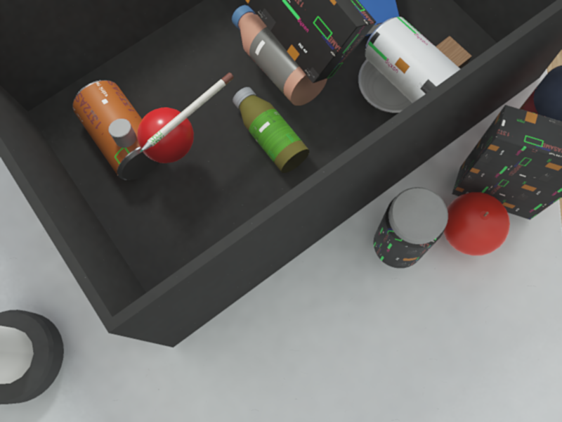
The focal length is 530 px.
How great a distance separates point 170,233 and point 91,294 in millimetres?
244

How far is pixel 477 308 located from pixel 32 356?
0.525 m

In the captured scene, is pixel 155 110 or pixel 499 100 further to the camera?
pixel 499 100

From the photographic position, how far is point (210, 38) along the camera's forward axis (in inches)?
30.28

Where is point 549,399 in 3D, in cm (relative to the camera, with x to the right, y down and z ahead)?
(30.6, 21.5, 60.8)

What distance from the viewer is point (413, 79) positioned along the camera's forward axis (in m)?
0.638

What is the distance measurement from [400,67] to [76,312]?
498mm

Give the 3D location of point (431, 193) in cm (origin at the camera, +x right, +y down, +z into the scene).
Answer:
(15.4, -1.8, 54.8)

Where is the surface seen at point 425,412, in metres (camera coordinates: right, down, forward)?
(0.165, 0.230, 0.610)

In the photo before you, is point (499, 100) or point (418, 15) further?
point (418, 15)

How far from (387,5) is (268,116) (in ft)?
0.738

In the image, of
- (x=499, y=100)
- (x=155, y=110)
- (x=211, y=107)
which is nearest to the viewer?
(x=155, y=110)

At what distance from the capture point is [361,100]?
0.728 metres

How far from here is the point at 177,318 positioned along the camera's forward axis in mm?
542

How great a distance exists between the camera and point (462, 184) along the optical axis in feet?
2.124

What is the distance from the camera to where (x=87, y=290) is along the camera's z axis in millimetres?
446

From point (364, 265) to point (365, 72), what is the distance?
0.261 m

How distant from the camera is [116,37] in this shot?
73.9 cm

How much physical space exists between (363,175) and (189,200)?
0.254 meters

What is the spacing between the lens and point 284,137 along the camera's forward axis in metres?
0.668

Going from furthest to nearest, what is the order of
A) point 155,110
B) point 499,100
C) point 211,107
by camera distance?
point 211,107 → point 499,100 → point 155,110

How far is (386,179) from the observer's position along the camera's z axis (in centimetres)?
63.4

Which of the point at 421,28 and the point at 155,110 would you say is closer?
the point at 155,110
